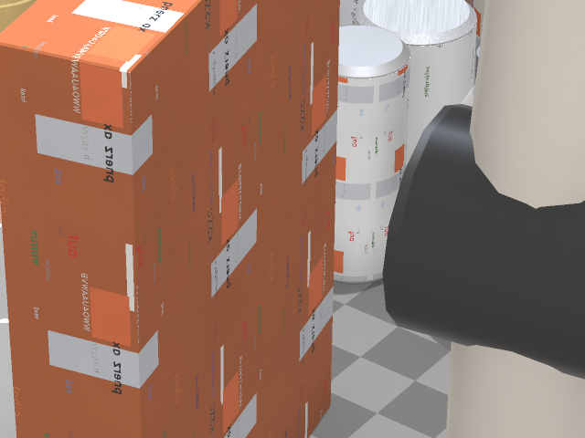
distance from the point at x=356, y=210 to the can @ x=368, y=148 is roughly 4 cm
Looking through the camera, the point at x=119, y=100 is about 84 cm away.
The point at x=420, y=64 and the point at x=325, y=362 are 19 cm apart.
